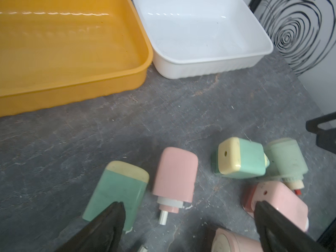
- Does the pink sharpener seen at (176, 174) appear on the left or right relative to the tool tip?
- left
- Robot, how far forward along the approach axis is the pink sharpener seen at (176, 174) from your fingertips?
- 7.9 cm
